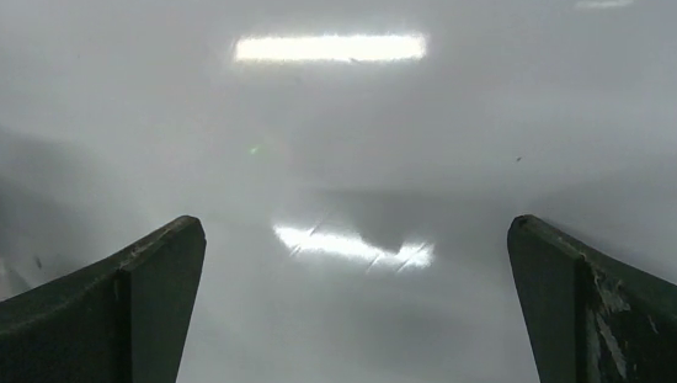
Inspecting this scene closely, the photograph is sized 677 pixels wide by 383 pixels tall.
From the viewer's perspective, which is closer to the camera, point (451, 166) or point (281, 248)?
point (451, 166)

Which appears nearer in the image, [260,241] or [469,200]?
[469,200]

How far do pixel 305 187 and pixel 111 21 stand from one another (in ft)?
0.319

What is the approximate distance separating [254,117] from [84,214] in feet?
0.318

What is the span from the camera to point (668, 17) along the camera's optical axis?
0.412ft

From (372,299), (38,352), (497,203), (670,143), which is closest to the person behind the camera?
(38,352)

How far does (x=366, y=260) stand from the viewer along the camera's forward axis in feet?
0.579

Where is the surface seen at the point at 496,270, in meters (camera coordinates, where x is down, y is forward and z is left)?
(0.023, 0.159, -0.047)

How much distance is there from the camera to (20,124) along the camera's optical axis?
23.2cm

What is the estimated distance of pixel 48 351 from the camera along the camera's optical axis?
0.076m

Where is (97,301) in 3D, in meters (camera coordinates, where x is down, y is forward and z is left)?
(0.018, 0.090, 0.040)

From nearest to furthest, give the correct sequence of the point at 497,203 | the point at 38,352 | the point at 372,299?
the point at 38,352
the point at 497,203
the point at 372,299

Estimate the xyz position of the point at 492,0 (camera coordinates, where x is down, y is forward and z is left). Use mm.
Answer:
(-52, 141, -42)

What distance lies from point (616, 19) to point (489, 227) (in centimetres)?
6.6

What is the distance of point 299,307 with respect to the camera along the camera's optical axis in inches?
7.55

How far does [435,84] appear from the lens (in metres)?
0.153

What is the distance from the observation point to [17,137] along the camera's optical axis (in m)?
0.235

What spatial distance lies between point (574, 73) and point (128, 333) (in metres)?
0.122

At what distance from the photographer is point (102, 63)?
204mm

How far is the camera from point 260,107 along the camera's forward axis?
180 mm

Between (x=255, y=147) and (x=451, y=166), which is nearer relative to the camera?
(x=451, y=166)

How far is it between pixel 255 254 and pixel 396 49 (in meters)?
0.089

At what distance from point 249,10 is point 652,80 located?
12.1 centimetres
